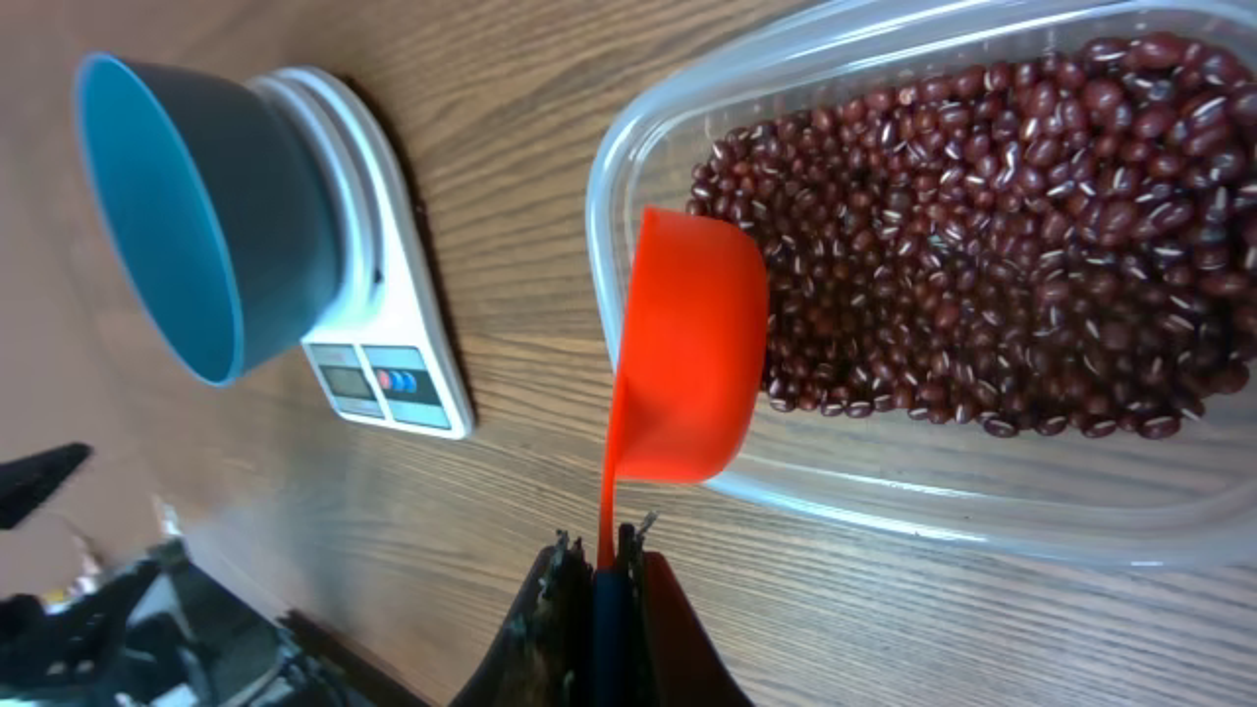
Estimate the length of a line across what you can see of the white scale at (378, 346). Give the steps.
True size ≈ 21.6 cm
Edges: (296, 66), (402, 428)
Apparent size = √((402 − 296)² + (428 − 66)²) = 377 px
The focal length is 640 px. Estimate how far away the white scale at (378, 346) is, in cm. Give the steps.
Distance from the camera = focal length × true size ÷ apparent size = 640 × 21.6 ÷ 377 = 36.7 cm
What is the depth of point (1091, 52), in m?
0.127
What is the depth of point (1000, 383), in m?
0.166
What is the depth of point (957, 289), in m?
0.172
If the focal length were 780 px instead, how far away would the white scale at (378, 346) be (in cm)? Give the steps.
Distance from the camera = focal length × true size ÷ apparent size = 780 × 21.6 ÷ 377 = 44.7 cm
